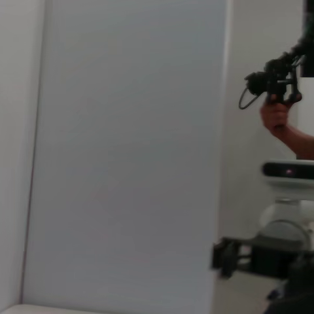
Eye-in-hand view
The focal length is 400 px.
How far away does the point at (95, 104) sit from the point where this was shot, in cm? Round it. 83 centimetres.
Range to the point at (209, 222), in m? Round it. 0.78 metres.
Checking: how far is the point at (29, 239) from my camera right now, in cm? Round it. 83 centimetres.
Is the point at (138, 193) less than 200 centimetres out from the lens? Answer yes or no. Yes.
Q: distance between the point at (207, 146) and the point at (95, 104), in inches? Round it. 10 inches.
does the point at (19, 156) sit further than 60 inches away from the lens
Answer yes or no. No.
